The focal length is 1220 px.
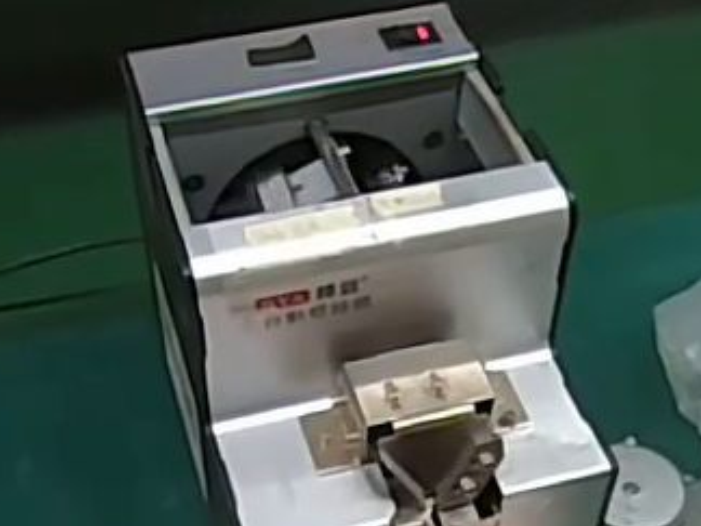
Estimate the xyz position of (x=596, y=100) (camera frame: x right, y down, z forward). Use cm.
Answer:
(18.2, -12.0, 92.0)

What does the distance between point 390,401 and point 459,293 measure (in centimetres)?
7.0

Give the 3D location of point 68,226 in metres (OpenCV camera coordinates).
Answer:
(-0.135, -0.017, 0.588)

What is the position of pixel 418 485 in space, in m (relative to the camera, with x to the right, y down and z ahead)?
(0.022, 0.071, 0.386)

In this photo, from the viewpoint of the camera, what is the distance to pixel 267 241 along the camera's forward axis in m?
0.375

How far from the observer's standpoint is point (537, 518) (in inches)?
16.30

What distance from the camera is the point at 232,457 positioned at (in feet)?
1.290

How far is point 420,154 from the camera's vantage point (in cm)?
46.6

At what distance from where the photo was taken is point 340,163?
425mm

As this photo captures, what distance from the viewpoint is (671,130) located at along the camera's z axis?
2.955 feet

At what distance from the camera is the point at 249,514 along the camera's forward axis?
0.380 meters

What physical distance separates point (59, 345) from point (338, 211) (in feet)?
0.704

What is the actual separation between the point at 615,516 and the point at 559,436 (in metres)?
0.062

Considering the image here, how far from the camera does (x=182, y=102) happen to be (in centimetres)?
42.4

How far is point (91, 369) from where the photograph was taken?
1.746 ft
